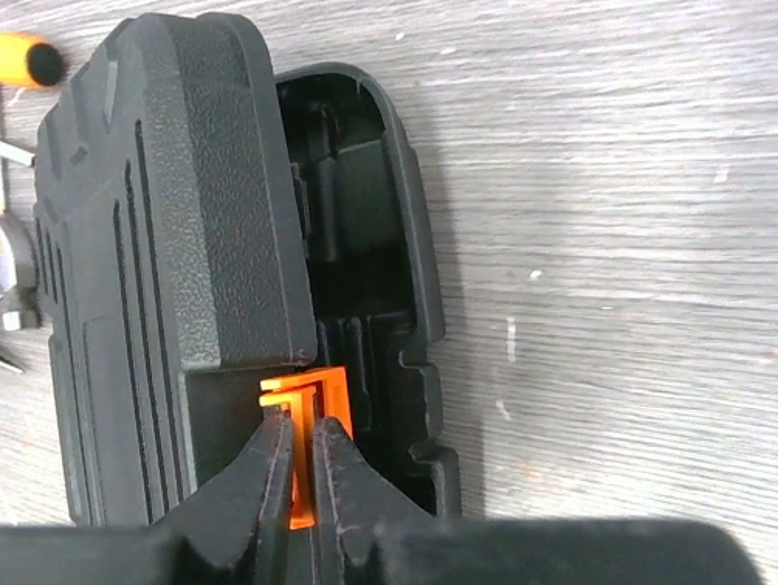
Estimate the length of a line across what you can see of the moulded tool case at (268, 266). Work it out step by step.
True size ≈ 14.2 cm
Edge pixels: (42, 283), (433, 254)
Apparent size = √((433 − 42)² + (283 − 254)²) = 392 px
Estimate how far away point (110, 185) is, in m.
0.176
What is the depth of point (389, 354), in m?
0.217
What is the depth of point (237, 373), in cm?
15.1
